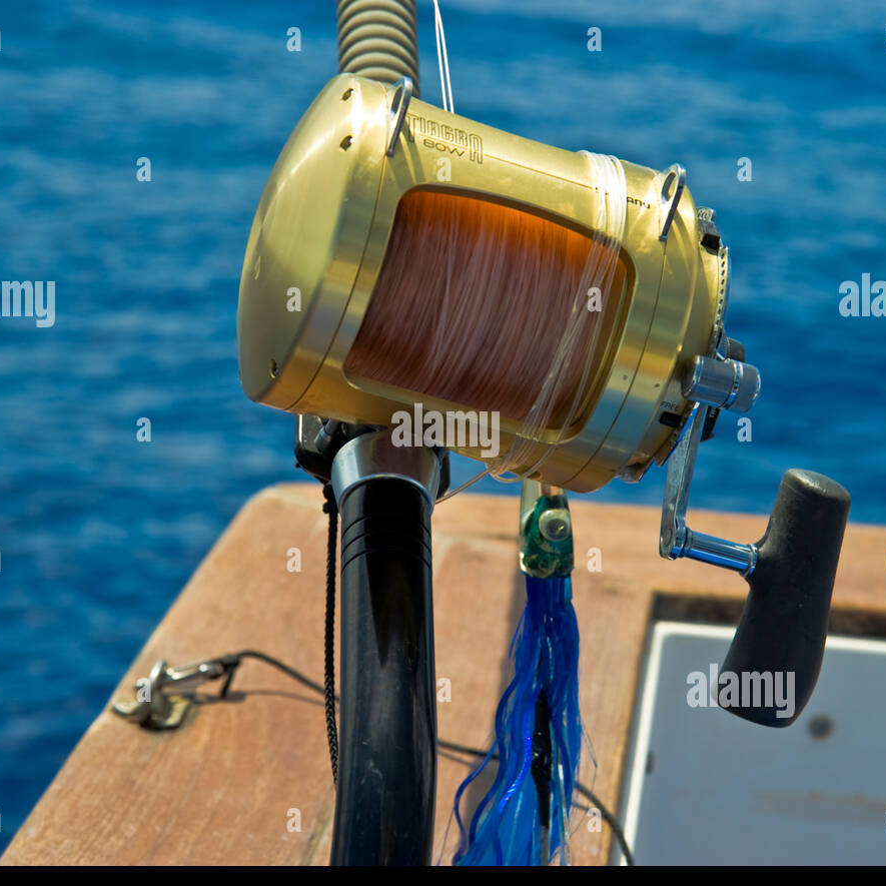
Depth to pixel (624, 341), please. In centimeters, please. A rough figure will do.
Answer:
Somewhere near 67cm.
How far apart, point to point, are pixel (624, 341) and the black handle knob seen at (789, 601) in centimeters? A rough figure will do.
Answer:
roughly 10cm
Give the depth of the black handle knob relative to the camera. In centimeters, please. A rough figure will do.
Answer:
That's 68cm.
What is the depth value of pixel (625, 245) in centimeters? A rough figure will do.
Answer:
Around 67cm.
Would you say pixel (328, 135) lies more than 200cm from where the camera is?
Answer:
No
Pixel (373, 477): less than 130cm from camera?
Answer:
Yes
